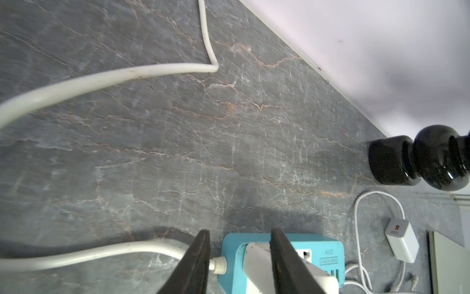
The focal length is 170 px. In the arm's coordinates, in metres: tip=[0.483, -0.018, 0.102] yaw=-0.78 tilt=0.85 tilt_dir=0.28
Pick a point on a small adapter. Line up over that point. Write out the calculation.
Small adapter: at (402, 239)
Spot straight below the gripper: (236, 238)
Error right in the picture ≈ 0.370 m
Error up in the picture ≈ -0.059 m
Picture right, in the arm's axes = (cos(yaw), sin(yaw)) = (cos(-0.78), sin(-0.78)) = (0.711, -0.703)
Picture up, in the arm's axes = (-sin(yaw), cos(yaw)) = (0.703, 0.711)
Move = error right * picture right + error up * picture up = 0.370 * (0.711, -0.703) + (-0.059) * (0.703, 0.711) = (0.222, -0.302) m
Target = tip + move = (0.483, -0.018) + (0.222, -0.302) = (0.705, -0.320) m
Length of the move = sqrt(0.222^2 + (-0.302)^2) = 0.375 m
Lined up before moving (within 0.02 m)? 0.375 >= 0.02, so no
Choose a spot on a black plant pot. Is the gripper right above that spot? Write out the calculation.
Black plant pot: at (395, 155)
Spot straight below the gripper: (236, 238)
Error right in the picture ≈ 0.348 m
Error up in the picture ≈ 0.080 m
Picture right, in the arm's axes = (cos(yaw), sin(yaw)) = (cos(-0.78), sin(-0.78)) = (0.711, -0.703)
Picture up, in the arm's axes = (-sin(yaw), cos(yaw)) = (0.703, 0.711)
Move = error right * picture right + error up * picture up = 0.348 * (0.711, -0.703) + 0.080 * (0.703, 0.711) = (0.304, -0.188) m
Target = tip + move = (0.483, -0.018) + (0.304, -0.188) = (0.787, -0.206) m
Length of the move = sqrt(0.304^2 + (-0.188)^2) = 0.357 m
Lined up (within 0.02 m)? 0.357 >= 0.02, so no
